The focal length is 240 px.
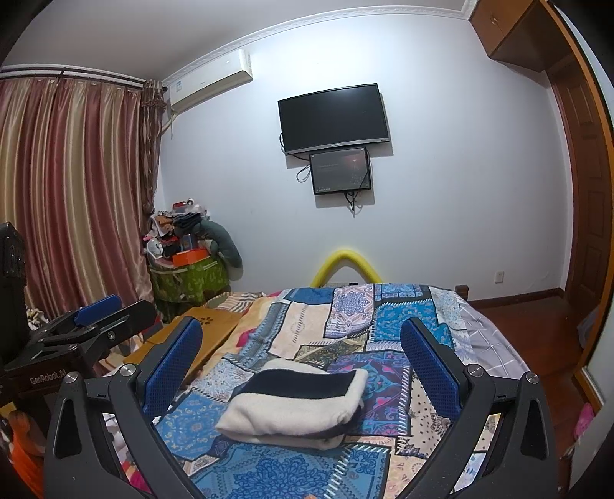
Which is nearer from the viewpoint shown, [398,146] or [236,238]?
[398,146]

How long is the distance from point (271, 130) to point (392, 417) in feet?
6.007

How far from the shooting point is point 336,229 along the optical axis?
1679 mm

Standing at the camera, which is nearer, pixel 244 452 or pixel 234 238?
pixel 244 452

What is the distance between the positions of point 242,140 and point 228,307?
130.7 cm

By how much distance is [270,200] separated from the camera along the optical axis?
176.8 centimetres

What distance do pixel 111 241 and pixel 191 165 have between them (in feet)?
3.246

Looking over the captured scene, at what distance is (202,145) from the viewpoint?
5.972ft

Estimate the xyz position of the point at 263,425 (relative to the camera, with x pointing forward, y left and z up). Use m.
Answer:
(0.284, 0.054, -0.253)

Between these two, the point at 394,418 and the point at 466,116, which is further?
the point at 466,116

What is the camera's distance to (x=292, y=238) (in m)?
1.795

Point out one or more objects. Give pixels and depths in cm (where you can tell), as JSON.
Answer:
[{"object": "cluttered green bin", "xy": [187, 280], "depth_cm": 160.7}, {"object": "curtain", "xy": [72, 192]}]

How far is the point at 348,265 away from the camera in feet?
5.597

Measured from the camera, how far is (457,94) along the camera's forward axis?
113.5 centimetres

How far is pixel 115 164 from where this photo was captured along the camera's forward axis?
142.2cm

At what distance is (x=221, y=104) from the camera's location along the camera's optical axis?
167.3cm

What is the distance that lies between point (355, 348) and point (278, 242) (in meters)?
1.321

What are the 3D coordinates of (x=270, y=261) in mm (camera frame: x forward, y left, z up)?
(1894, 241, -50)
